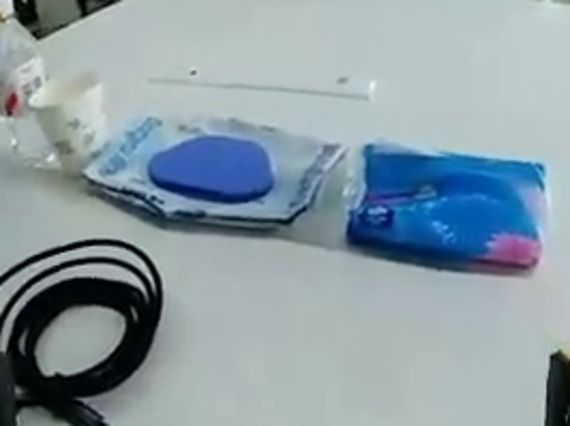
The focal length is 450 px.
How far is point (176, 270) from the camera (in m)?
0.30
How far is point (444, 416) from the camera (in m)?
0.19
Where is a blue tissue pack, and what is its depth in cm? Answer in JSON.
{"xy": [438, 208], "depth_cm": 28.5}
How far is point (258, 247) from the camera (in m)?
0.32
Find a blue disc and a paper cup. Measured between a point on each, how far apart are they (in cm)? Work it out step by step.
Blue disc: at (219, 170), depth ≈ 37.8 cm
Paper cup: at (67, 105), depth ≈ 37.3 cm
Offset across the image ≈ 14.9 cm
Depth offset = 37.8 - 37.3 = 0.5 cm
Straight-line distance = sqrt(offset across the image^2 + depth offset^2) = sqrt(14.9^2 + 0.5^2) = 14.9 cm
